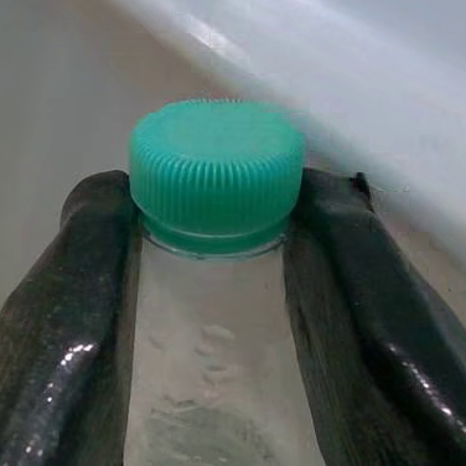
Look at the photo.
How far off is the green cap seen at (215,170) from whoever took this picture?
7.5 centimeters.
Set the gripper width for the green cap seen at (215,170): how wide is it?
2.8 centimeters.
